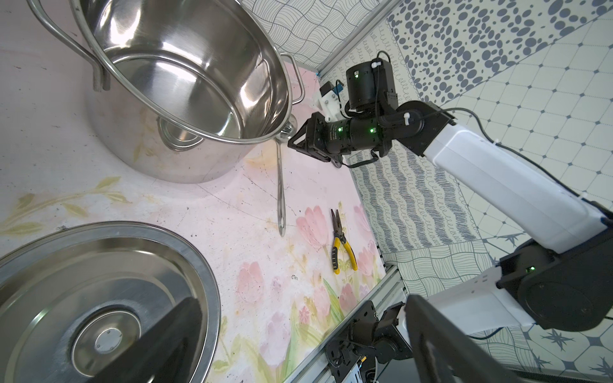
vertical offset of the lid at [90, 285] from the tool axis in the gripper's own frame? 12.1 cm down
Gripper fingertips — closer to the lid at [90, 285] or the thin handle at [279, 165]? The lid
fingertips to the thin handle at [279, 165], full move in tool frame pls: 5.6 cm to the left / 10.6 cm down / 43.0 cm forward
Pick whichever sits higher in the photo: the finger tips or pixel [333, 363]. The finger tips
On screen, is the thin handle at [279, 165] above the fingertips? Yes
